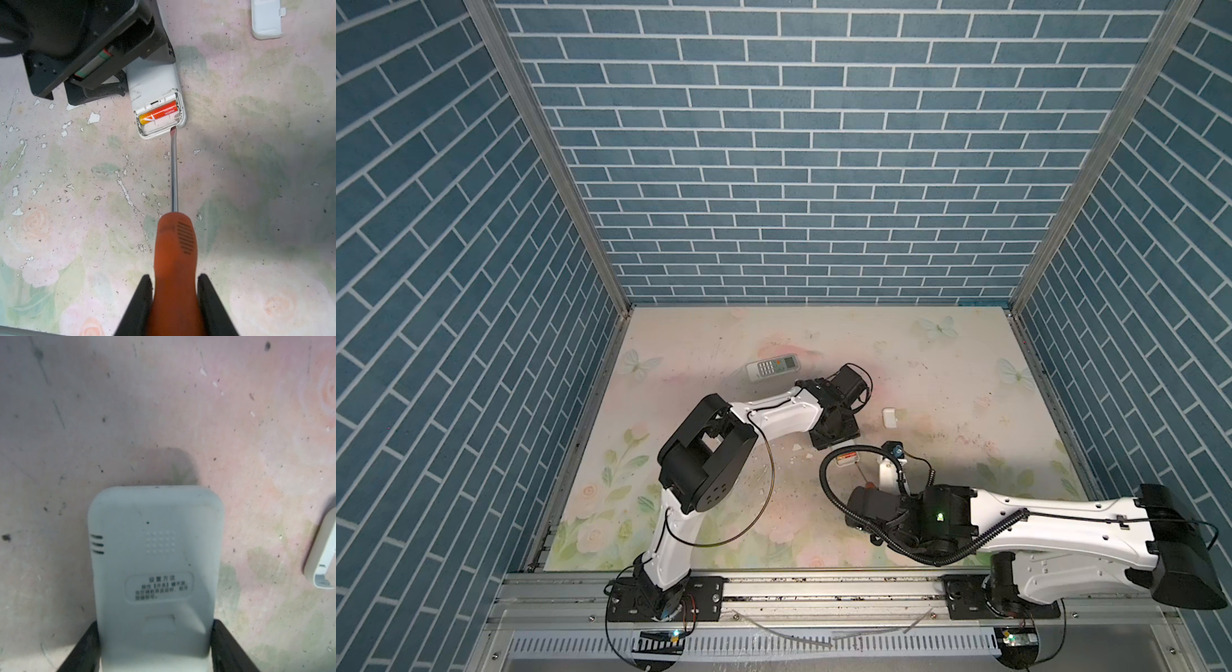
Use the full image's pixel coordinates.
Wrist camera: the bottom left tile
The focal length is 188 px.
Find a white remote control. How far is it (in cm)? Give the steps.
Position in the image: (155, 557)
Edge pixels: (93, 578), (218, 578)
Apparent size = 218 - 93 = 125 px
True size ≈ 5.0 cm
Depth = focal length * true size / apparent size = 188 * 5.0 / 125 = 7.5 cm
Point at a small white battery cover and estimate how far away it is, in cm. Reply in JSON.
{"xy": [332, 545], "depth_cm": 13.2}
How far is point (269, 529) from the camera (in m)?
0.112
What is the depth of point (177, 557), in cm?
7.2
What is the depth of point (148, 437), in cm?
7.8
